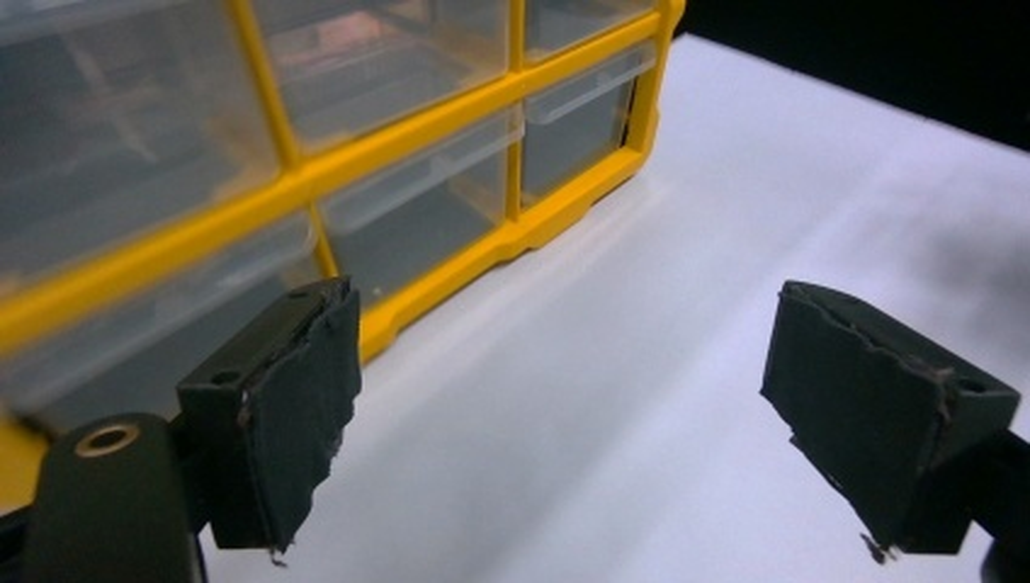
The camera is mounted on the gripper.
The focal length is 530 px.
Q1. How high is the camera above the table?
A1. 24.1 cm

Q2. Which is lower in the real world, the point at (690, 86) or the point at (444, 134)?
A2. the point at (690, 86)

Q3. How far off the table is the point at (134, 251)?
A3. 11.8 cm

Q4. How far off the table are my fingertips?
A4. 15.3 cm

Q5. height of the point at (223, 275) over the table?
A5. 9.8 cm

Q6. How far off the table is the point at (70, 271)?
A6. 11.9 cm

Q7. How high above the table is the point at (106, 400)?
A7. 6.4 cm

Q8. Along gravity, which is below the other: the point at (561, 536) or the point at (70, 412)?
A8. the point at (561, 536)

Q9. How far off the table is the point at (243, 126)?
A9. 14.2 cm

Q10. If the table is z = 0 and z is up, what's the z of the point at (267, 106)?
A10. 14.7 cm

